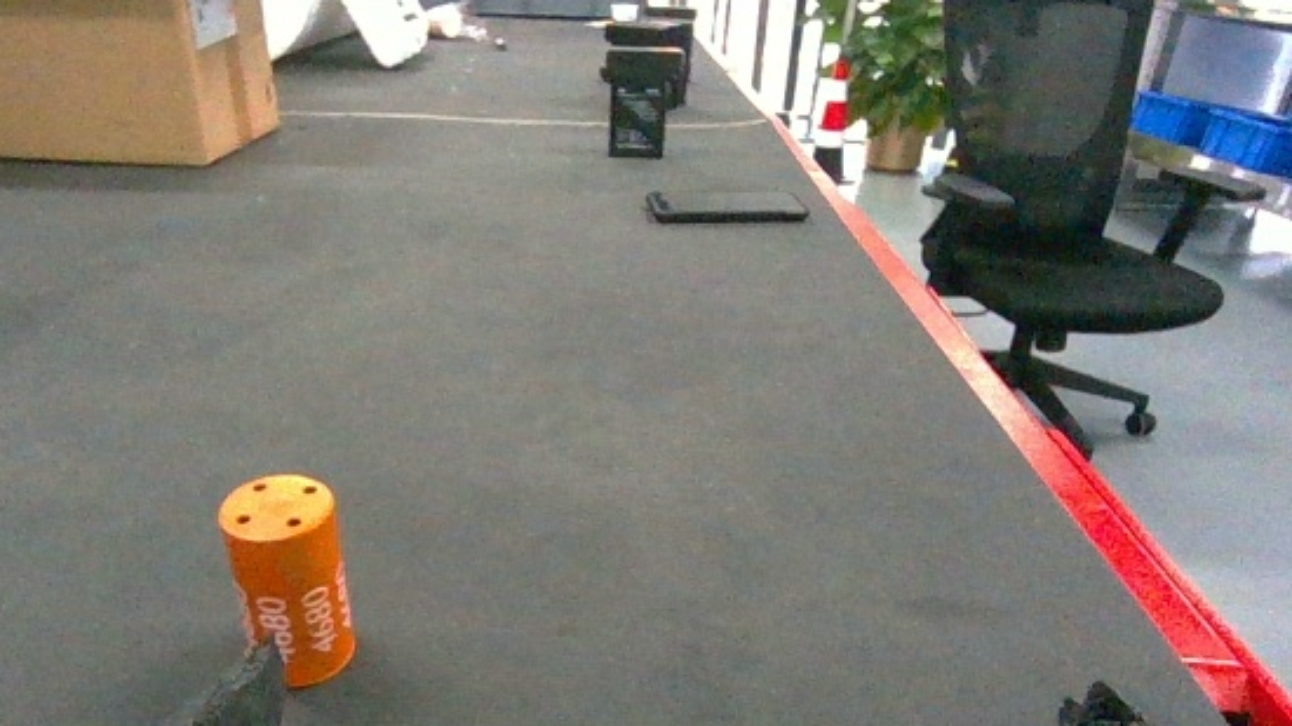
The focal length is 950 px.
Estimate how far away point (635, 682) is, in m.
0.412
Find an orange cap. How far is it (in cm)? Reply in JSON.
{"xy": [287, 576], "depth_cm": 37.0}
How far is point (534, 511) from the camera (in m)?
0.526
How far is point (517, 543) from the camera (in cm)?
49.8
